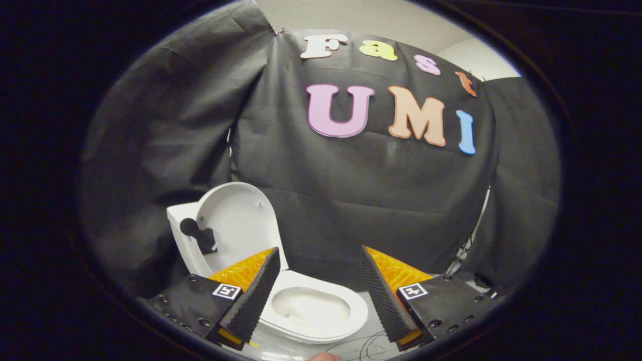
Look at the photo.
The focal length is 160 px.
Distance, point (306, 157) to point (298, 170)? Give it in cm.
7.3 centimeters
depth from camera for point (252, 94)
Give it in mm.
664 millimeters
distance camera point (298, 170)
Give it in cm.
71.9 centimeters
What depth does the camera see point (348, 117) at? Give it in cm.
64.9 centimeters
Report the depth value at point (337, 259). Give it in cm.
74.6 centimeters
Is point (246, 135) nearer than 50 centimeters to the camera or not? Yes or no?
No
